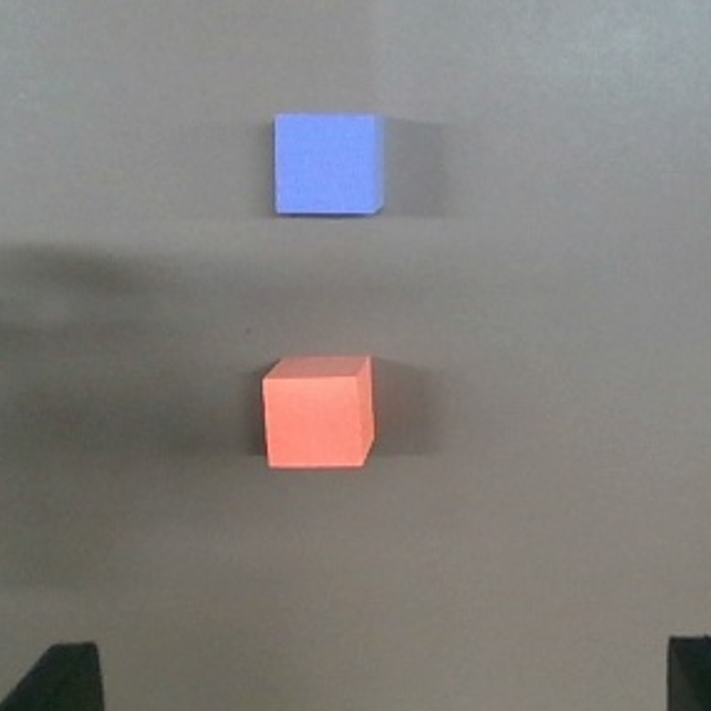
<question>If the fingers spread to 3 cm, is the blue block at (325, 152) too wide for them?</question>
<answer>Yes</answer>
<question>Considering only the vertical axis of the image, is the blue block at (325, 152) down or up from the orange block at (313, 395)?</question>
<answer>up</answer>
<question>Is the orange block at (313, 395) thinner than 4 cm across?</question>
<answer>No</answer>
